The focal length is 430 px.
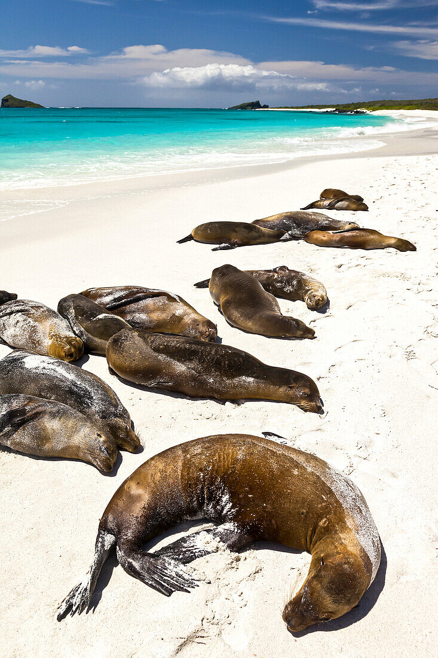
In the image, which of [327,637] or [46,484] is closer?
[327,637]

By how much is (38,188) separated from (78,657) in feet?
35.4

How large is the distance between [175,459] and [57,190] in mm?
9700

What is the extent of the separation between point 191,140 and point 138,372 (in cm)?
2236

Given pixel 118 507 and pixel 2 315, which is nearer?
pixel 118 507

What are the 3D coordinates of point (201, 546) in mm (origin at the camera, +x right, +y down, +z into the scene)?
(-99, 1194, 2381)

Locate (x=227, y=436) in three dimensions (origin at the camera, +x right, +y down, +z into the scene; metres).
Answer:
(0.05, 0.66, 2.68)

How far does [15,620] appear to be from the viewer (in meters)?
2.02

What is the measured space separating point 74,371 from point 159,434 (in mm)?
887

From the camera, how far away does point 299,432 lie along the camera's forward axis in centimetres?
308

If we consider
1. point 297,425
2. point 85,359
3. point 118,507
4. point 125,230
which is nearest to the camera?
point 118,507

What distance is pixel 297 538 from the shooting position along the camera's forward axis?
235 centimetres

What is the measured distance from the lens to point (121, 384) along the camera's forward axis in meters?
3.74

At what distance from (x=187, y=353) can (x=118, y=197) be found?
7233 millimetres

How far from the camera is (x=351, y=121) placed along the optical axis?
4938cm

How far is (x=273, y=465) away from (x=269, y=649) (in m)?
0.84

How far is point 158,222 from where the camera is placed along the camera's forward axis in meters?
8.20

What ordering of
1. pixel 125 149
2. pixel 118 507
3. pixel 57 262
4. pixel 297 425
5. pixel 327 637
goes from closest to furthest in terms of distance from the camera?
pixel 327 637 < pixel 118 507 < pixel 297 425 < pixel 57 262 < pixel 125 149

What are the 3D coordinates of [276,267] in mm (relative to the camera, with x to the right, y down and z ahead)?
(816, -862, 6098)

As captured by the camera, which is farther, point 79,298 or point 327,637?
point 79,298

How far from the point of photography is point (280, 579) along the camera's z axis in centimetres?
221

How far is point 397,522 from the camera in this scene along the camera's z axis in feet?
8.01

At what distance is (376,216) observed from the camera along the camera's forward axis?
8.40 metres
